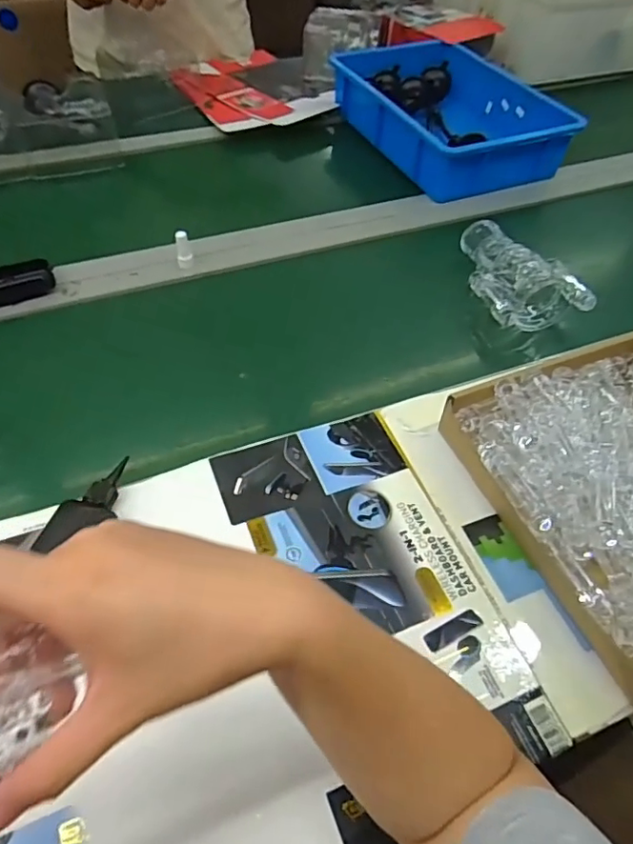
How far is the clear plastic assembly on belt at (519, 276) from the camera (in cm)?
71.8
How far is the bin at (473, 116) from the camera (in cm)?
96.5
